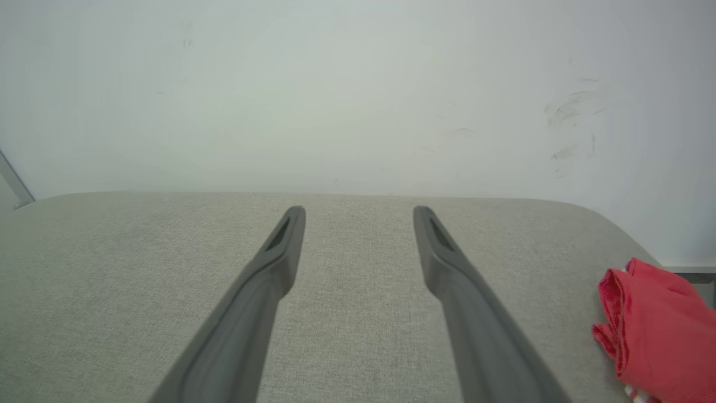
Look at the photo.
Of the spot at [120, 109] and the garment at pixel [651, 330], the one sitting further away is the spot at [120, 109].
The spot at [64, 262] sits 33.9 cm from the camera.
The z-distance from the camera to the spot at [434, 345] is 23.4 cm.
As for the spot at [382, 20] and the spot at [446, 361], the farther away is the spot at [382, 20].
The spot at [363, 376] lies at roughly 21.4 cm from the camera.
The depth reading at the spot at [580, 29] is 44.3 cm.
